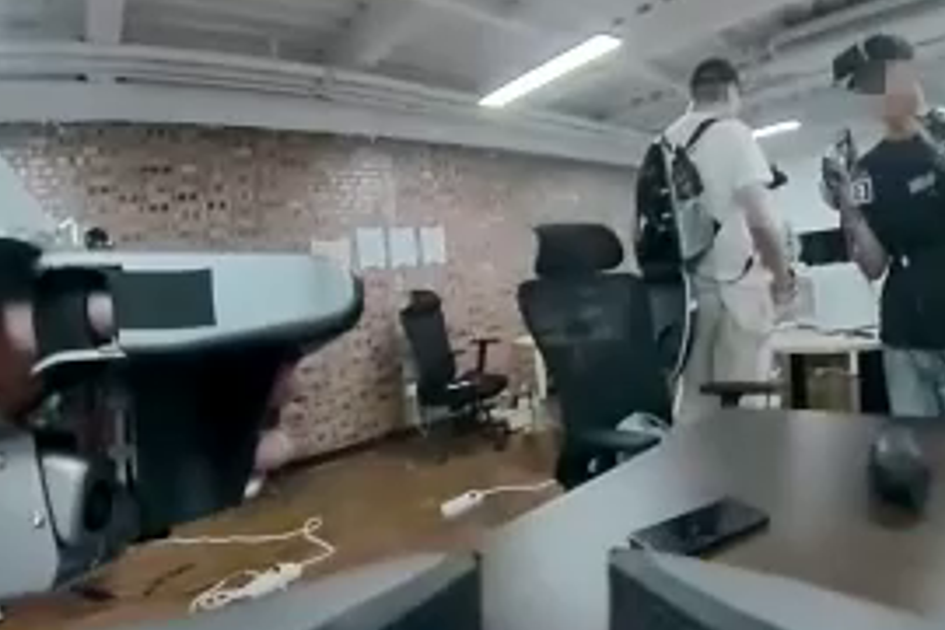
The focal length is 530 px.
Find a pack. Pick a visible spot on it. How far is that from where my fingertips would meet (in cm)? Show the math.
Where the fingertips would meet: pixel (504, 546), depth ≈ 10.7 cm
Pack: pixel (677, 232), depth ≈ 171.9 cm
Ahead = object depth − fingertip depth = 171.9 − 10.7 = 161.2 cm
Right of the fingertips ≈ 47.6 cm
Down from the fingertips ≈ -27.1 cm
Straight-line distance = √(ahead² + right² + down²) = √(161.2² + 47.6² + (-27.1)²) = 170.3 cm
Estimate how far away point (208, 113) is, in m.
3.04
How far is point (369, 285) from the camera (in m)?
3.92
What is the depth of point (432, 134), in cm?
421.5
